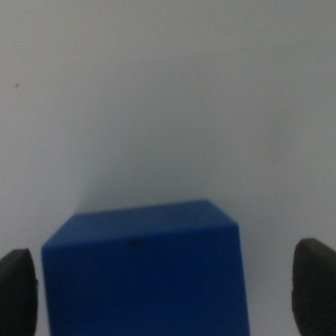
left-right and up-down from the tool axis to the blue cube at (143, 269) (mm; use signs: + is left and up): [+7, +2]
